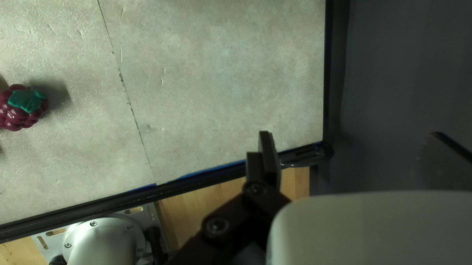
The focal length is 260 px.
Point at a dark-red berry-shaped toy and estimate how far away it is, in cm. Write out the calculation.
Location: (23, 100)
Edge pixels: (24, 85), (24, 127)
Span in the image = 127 - 85 = 42 px
Physical span ≈ 5.0 cm
Distance from the camera = focal length × physical span / span in the image = 260 × 5.0 / 42 = 31.0 cm
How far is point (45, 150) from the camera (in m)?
0.362
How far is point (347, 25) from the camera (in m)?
0.450
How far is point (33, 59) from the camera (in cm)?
31.7
